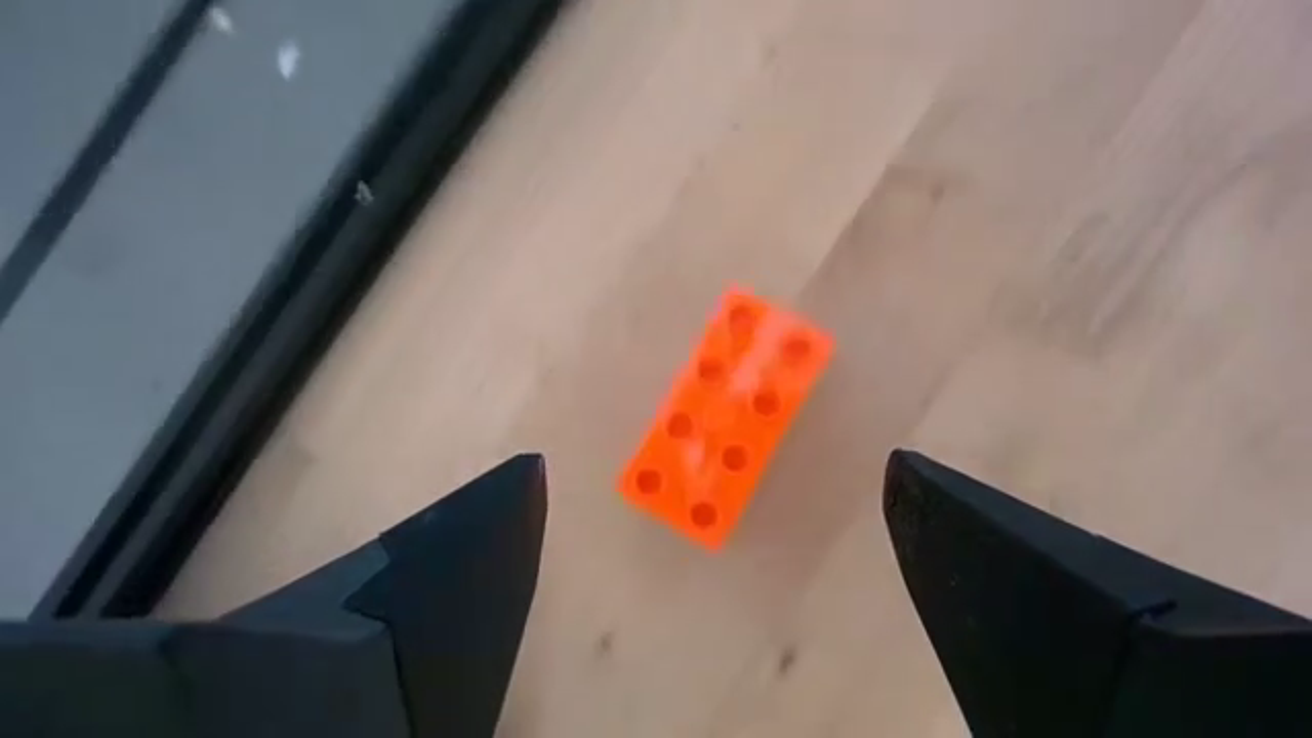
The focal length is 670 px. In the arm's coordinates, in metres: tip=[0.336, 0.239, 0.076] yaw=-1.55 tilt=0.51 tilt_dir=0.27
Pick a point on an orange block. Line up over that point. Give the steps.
Orange block: at (728, 417)
Going straight down, the gripper lands at: (734, 484)
Error right in the picture ~ -0.002 m
Error up in the picture ~ 0.017 m
Picture right, in the arm's axes = (cos(yaw), sin(yaw)) = (cos(-1.55), sin(-1.55)) = (0.021, -1.000)
Picture up, in the arm's axes = (-sin(yaw), cos(yaw)) = (1.000, 0.021)
Move = error right * picture right + error up * picture up = -0.002 * (0.021, -1.000) + 0.017 * (1.000, 0.021) = (0.017, 0.002) m
Goal = tip + move = (0.336, 0.239) + (0.017, 0.002) = (0.353, 0.241) m
Length of the move = sqrt(0.017**2 + 0.002**2) = 0.017 m
Lined up before moving (within 0.02 m)? 0.017 < 0.02, so yes
